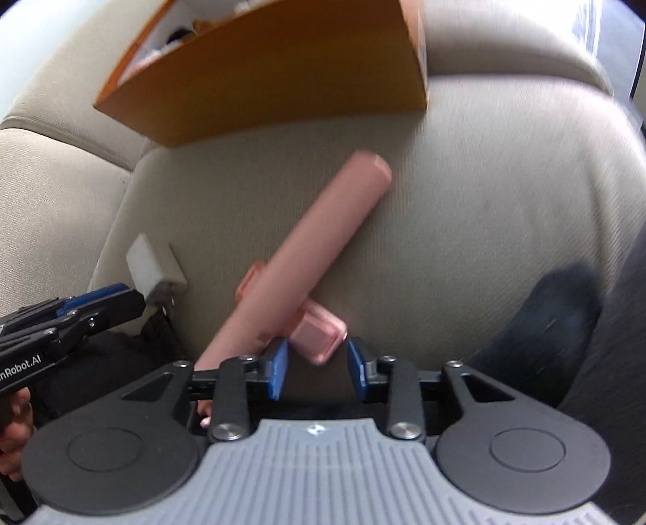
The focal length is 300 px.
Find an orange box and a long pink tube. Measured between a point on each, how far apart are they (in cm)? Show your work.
Orange box: at (283, 61), depth ≈ 16.4 cm
Long pink tube: at (351, 196), depth ≈ 16.1 cm
Difference in the image plane ≈ 10.5 cm
Depth difference = 16.4 - 16.1 = 0.3 cm
Distance = √(difference in the image plane² + depth difference²) = √(10.5² + 0.3²) = 10.5 cm
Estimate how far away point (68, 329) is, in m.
0.117
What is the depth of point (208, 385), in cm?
8.3
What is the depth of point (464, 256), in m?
0.149
